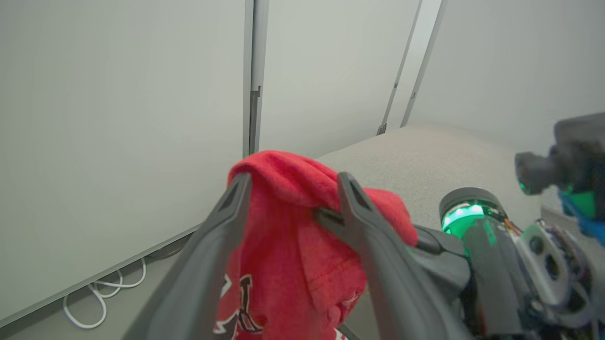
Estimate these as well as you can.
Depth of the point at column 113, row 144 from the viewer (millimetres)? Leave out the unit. 482
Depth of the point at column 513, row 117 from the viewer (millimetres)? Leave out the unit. 1076
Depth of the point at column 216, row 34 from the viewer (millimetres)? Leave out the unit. 553
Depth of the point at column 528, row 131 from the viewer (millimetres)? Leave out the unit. 1046
